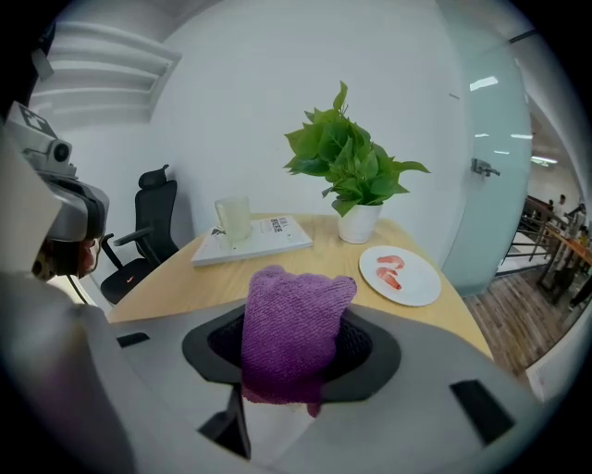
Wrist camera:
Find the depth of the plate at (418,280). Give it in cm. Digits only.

18.3

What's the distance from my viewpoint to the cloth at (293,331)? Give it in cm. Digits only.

6.9

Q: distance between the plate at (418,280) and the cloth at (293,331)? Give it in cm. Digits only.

24.2

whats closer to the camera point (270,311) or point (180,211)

point (270,311)

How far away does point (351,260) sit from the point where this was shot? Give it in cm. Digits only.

25.9

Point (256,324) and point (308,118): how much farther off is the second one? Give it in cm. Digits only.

15.2

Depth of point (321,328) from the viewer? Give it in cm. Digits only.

6.7

